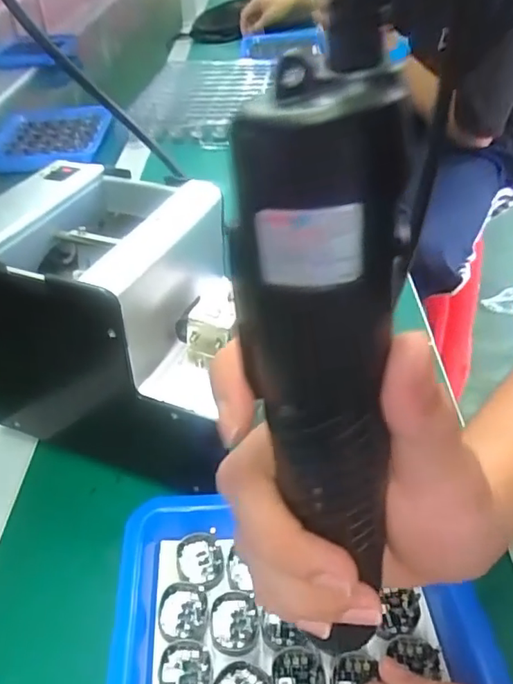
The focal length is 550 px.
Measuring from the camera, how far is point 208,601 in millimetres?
268

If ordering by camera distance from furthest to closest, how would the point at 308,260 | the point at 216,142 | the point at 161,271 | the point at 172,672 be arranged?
the point at 216,142, the point at 161,271, the point at 172,672, the point at 308,260

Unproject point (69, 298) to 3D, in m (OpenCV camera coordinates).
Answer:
(-0.093, -0.021, 0.268)

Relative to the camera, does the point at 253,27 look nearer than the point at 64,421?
No

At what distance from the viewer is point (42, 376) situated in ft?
1.210

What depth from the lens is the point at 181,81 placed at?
1.035 metres

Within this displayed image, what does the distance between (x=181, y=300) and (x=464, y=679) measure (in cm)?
24.1

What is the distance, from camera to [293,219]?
11.4 cm

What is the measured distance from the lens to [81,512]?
340 millimetres

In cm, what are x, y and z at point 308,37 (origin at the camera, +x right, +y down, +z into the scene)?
(11.6, -70.6, 135.3)

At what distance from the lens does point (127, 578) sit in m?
0.277

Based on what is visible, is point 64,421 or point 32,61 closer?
point 64,421

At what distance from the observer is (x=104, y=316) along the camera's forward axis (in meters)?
0.260

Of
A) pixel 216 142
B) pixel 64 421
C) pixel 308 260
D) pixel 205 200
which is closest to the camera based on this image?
pixel 308 260

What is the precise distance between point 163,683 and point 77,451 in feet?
0.535

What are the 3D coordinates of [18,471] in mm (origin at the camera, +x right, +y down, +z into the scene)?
(-157, 85, 344)

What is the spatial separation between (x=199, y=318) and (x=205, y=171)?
23.72 inches

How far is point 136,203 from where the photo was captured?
36.5 centimetres

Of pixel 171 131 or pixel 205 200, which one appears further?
pixel 171 131

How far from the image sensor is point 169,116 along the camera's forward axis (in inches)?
34.96

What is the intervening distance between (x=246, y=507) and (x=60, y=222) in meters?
0.235

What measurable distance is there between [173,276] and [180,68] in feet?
2.985

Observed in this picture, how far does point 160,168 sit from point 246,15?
2.311 ft
